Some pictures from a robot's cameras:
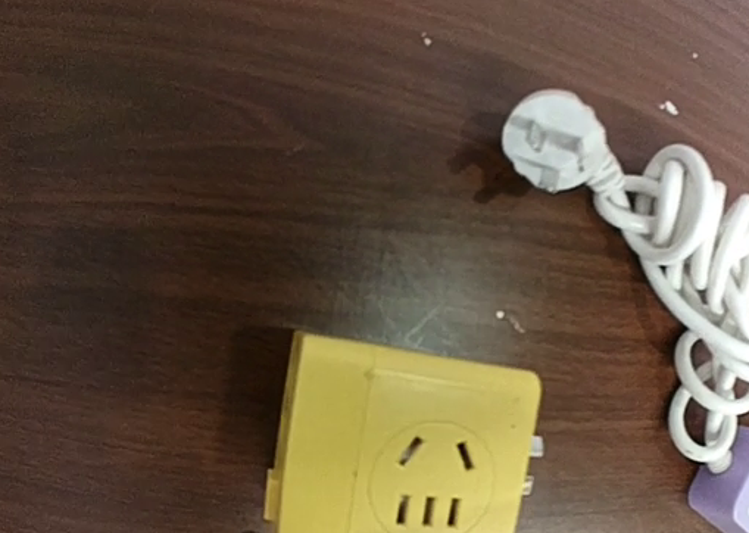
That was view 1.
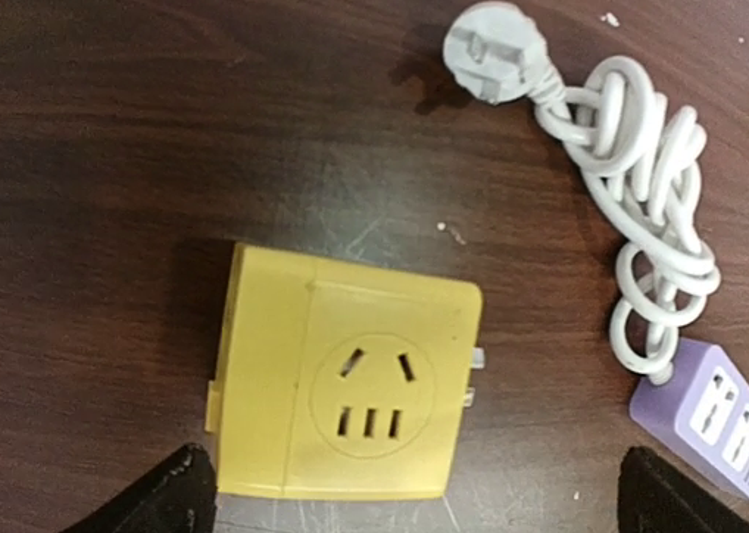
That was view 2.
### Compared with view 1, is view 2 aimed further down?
yes

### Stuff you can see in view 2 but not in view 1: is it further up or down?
down

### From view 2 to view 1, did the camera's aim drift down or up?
up

